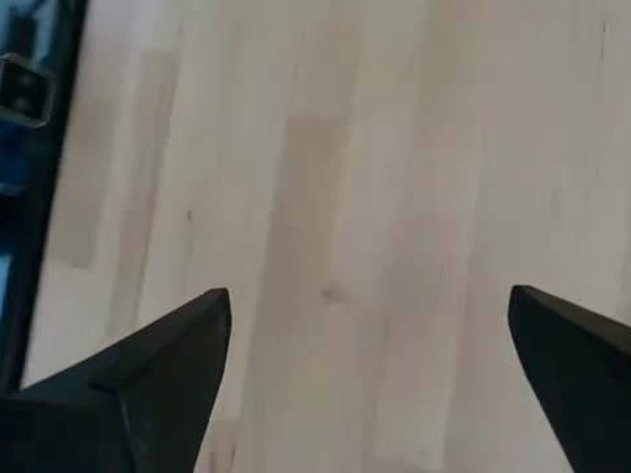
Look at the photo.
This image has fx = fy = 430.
[request] How far away does the spot at pixel (318, 125) sit from the point where this was shot?
[reply] Roughly 310 mm.
[request] Estimate the distance between the camera and the spot at pixel (284, 57).
[reply] Roughly 320 mm.
[request] Where along the depth axis is the spot at pixel (606, 281), counting from the camera?
[reply] Roughly 262 mm.
[request] What's the camera depth reading for the spot at pixel (573, 176)?
[reply] Roughly 270 mm.
[request] Estimate how far the spot at pixel (573, 176) lies from the spot at pixel (284, 57) in the physical scene.
[reply] Roughly 220 mm.
[request] The spot at pixel (572, 402) closer than 200 mm to the lens?
[reply] Yes.
[request] Tell me how far into the scene the spot at pixel (157, 296) sits, measured from the camera.
[reply] Roughly 330 mm.
[request] What's the distance from my viewpoint to the spot at pixel (448, 330)?
[reply] Roughly 281 mm.
